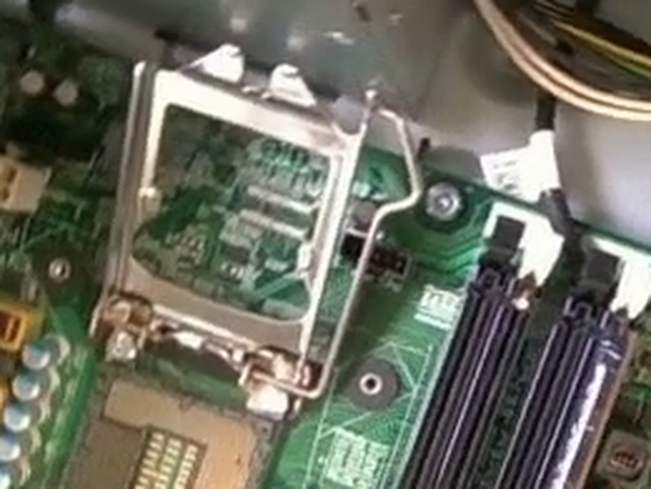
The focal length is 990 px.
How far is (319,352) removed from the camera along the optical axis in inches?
8.74

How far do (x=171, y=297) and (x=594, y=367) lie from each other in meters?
0.093

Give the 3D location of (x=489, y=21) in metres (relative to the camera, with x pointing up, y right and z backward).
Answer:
(0.046, 0.034, -0.208)

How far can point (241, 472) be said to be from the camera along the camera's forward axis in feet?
0.732

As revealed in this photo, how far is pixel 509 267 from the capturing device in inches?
7.98

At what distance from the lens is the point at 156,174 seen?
0.220 m

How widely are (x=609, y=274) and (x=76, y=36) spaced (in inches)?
5.09

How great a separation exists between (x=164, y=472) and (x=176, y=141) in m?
0.075

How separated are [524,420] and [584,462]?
18 mm

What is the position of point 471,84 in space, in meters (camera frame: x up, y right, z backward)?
(0.036, 0.034, -0.229)

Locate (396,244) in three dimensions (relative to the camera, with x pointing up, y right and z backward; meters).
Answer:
(0.000, 0.016, -0.221)

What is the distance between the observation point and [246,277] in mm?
226

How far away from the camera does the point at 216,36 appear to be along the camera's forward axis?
20.5 centimetres

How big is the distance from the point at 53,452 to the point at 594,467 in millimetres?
123

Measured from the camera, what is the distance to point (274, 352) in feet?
0.723

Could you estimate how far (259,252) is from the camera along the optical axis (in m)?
0.226

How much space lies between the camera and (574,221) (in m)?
0.216
